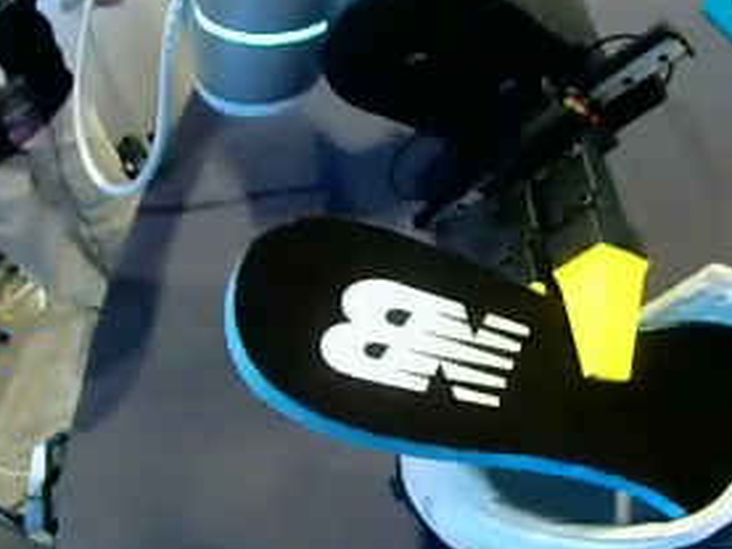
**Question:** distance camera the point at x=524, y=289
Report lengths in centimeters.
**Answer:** ~15.3cm

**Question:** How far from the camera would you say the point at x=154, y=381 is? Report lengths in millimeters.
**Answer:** ~375mm

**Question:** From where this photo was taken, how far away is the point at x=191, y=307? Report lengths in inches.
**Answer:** ~16.2in

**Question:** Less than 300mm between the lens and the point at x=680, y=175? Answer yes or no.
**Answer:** no

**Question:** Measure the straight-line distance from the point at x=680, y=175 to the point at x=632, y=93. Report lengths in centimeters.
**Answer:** ~23.5cm

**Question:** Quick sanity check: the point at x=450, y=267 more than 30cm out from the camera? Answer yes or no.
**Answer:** no

